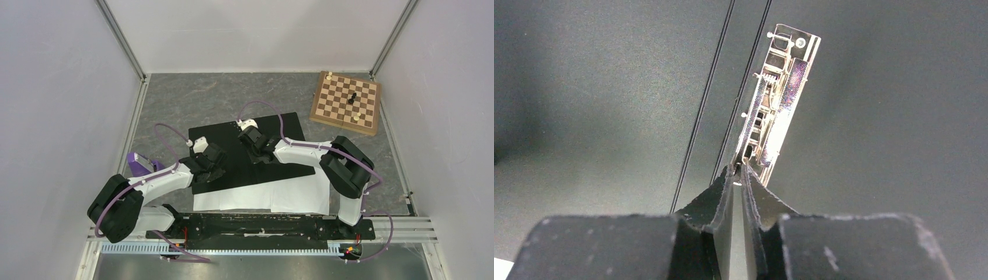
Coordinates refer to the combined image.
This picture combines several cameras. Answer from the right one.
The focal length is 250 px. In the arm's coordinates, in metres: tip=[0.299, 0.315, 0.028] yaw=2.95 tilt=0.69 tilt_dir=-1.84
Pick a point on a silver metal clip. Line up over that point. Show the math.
Silver metal clip: pixel (777, 99)
Spot straight below the gripper: (736, 161)
Gap right in the picture: about 0.025 m
Gap up in the picture: about 0.040 m
Picture right, in the arm's axes = (cos(yaw), sin(yaw)) = (cos(2.95), sin(2.95)) = (-0.982, 0.190)
Picture up, in the arm's axes = (-sin(yaw), cos(yaw)) = (-0.190, -0.982)
Move = gap right * picture right + gap up * picture up = 0.025 * (-0.982, 0.190) + 0.040 * (-0.190, -0.982) = (-0.032, -0.035) m
Target = tip + move = (0.299, 0.315) + (-0.032, -0.035) = (0.267, 0.280) m
Length of the move = sqrt((-0.032)^2 + (-0.035)^2) = 0.047 m
Lined up already (within 0.02 m)? 0.047 >= 0.02, so no
